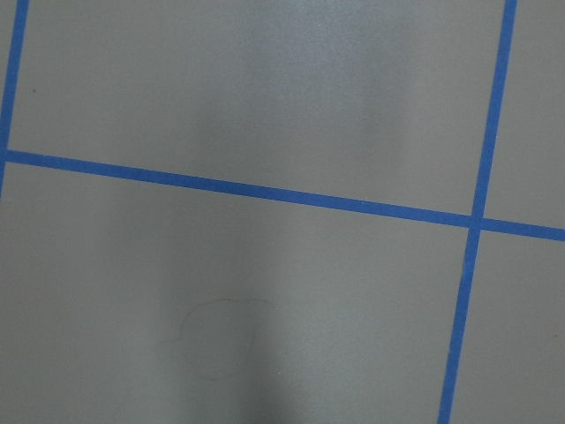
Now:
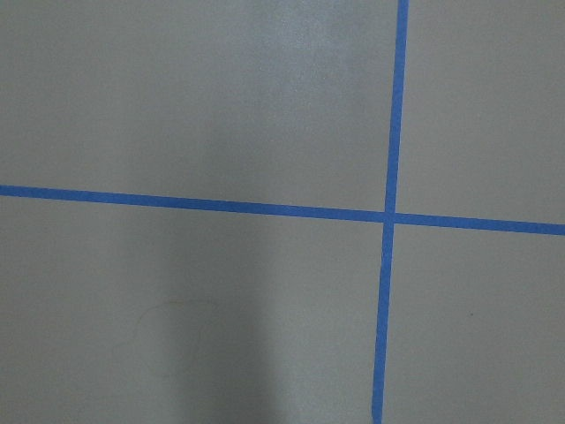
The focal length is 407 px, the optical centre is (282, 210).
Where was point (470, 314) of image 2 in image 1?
[555, 335]
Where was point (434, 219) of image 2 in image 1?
[526, 228]
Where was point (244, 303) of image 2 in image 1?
[306, 305]
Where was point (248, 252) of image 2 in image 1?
[314, 249]
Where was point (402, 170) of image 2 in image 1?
[495, 169]
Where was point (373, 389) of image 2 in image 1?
[440, 408]
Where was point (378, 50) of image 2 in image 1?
[481, 28]
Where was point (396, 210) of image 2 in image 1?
[485, 215]
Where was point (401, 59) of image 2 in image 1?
[507, 41]
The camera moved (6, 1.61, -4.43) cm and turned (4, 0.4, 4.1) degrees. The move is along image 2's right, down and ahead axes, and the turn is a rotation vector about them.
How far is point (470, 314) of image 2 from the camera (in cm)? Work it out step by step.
In image 1: (555, 335)
Lens distortion: small
Without the rotation = (555, 335) rotated by (-4, -0.4, -4.1) degrees = (566, 346)
Parallax in x = 566 - 470 = 96 px
Pixels from centre = 566 - 282 = 284 px
Depth = (focal length · move right - pixels from centre · move ahead) / parallax = (407 · 6 - 284 · (-4.43)) / 96 = (2442 - (-1258.12)) / 96 = 3700.12 / 96 = 38.5 cm
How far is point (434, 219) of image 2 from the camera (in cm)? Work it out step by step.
In image 1: (526, 228)
Lens distortion: small
Without the rotation = (526, 228) rotated by (-4, -0.4, -4.1) degrees = (525, 239)
Parallax in x = 525 - 434 = 91 px
Pixels from centre = 525 - 282 = 243 px
Depth = (focal length · move right - pixels from centre · move ahead) / parallax = (407 · 6 - 243 · (-4.43)) / 91 = (2442 - (-1076.49)) / 91 = 3518.49 / 91 = 38.7 cm
